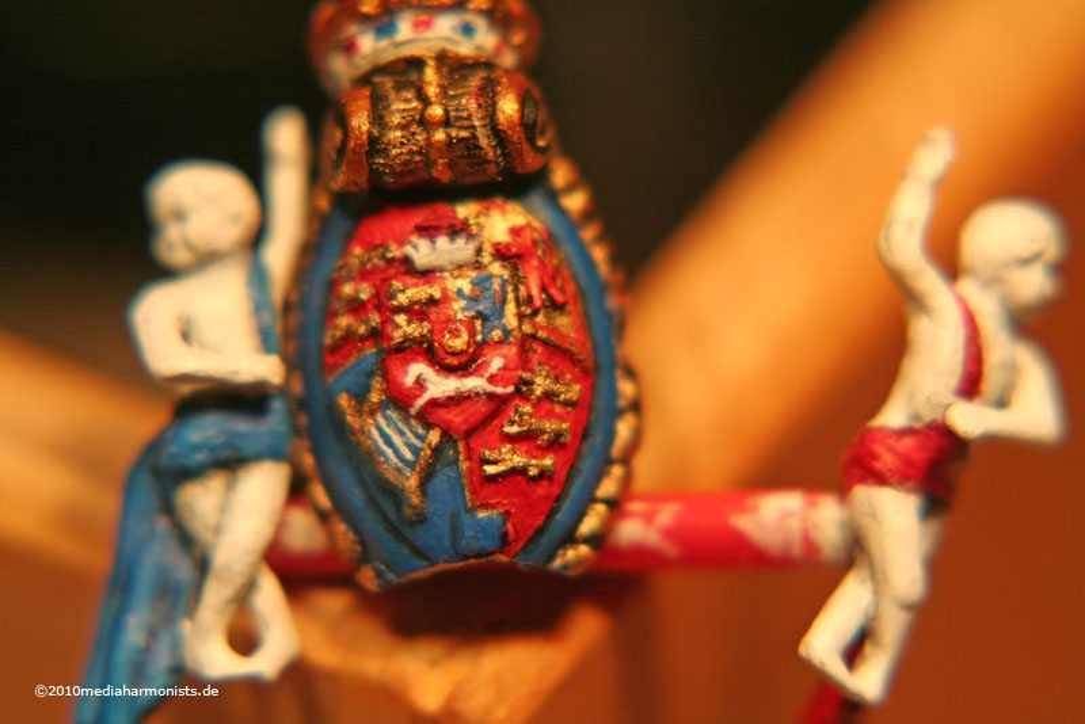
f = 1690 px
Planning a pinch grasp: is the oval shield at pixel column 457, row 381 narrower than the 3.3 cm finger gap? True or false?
True.
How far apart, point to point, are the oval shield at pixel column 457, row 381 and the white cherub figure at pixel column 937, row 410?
2.3 cm.
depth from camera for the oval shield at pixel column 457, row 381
8.0 cm.
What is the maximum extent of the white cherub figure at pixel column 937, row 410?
2.5 cm.
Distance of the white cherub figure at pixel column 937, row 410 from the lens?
8.2 cm.
